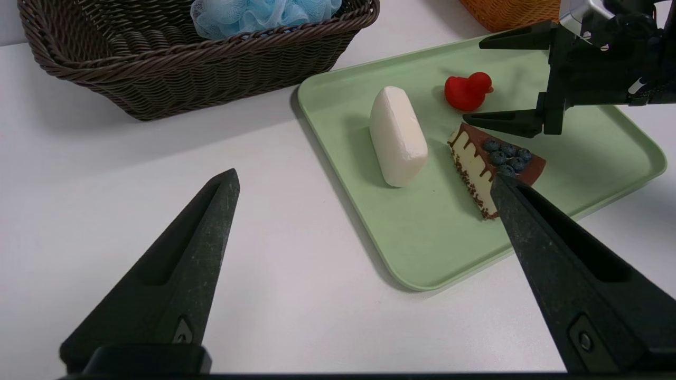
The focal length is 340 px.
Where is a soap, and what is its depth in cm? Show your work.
Pixel: (397, 135)
Opposite edges: (382, 88), (411, 181)
Size in pixels = √((411 − 382)² + (181 − 88)²) = 97 px
Real size ≈ 9.4 cm
Distance = focal length × real size ÷ size in pixels = 340 × 9.4 ÷ 97 = 32.9 cm
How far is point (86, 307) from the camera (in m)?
0.26
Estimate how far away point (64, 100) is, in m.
0.35
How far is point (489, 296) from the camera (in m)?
0.30
